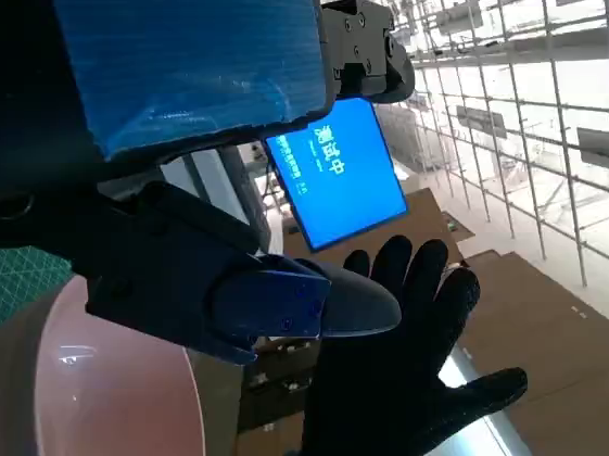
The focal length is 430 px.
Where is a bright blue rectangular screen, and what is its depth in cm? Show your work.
Pixel: (334, 177)
Edge pixels: (286, 195), (388, 150)
Span in pixels = sqrt((388 - 286)^2 + (195 - 150)^2) = 111 px
True span ≈ 34.6 cm
Depth = focal length * true span / span in pixels = 430 * 34.6 / 111 = 134.0 cm
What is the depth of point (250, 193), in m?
1.224
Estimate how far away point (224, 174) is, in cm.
109.8
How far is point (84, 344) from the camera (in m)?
0.291
